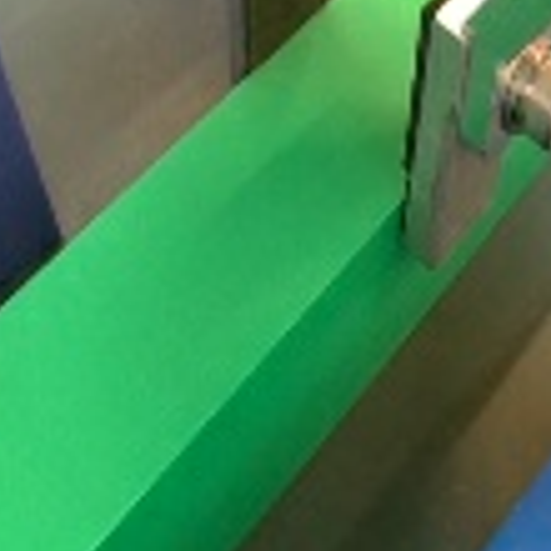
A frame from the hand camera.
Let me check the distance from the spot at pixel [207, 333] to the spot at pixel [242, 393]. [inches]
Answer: 0.4 inches
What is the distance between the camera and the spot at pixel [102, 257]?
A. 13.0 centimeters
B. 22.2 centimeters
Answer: A
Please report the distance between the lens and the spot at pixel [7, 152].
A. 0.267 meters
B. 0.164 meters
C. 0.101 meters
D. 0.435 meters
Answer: B
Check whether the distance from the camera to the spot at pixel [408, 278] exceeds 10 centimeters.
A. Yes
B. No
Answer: A
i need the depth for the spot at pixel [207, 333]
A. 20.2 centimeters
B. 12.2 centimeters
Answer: B
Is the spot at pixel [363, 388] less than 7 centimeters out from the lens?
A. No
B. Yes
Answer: A
